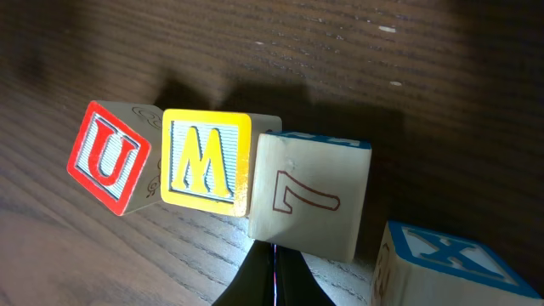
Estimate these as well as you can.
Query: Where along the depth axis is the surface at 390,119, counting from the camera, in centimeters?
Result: about 9.0 cm
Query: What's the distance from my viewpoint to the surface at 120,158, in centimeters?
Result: about 9.0 cm
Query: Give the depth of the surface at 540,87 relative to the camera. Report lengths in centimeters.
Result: about 7.7 cm
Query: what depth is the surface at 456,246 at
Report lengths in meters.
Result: about 0.078 m
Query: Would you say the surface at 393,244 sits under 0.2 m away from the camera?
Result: yes
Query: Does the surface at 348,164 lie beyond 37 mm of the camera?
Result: yes
